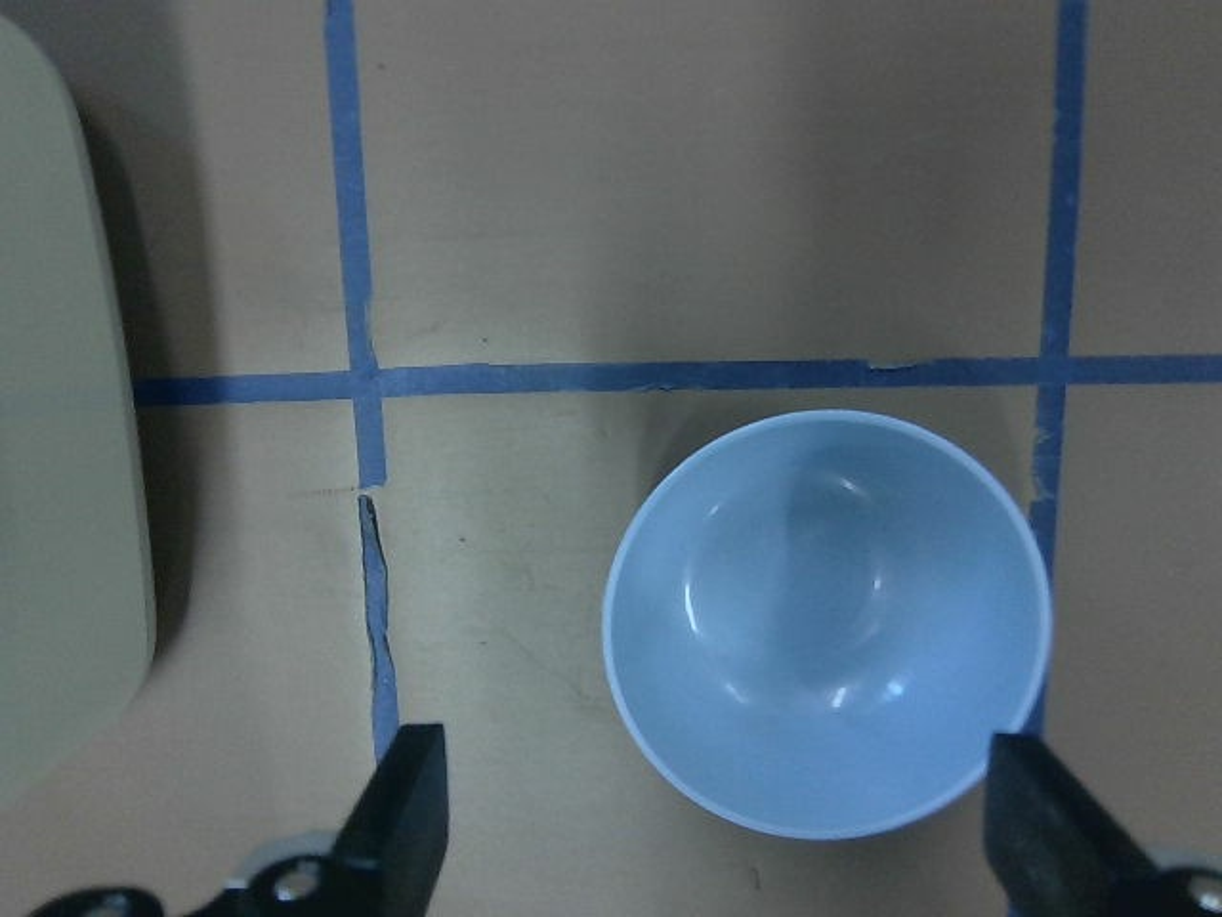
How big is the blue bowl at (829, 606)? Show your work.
True size: about 13.6 cm
Edges: (604, 624), (1051, 624)
Apparent size = 1051 - 604 = 447 px
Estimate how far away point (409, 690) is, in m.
0.34
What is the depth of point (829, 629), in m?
0.32
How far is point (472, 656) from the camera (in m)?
0.33
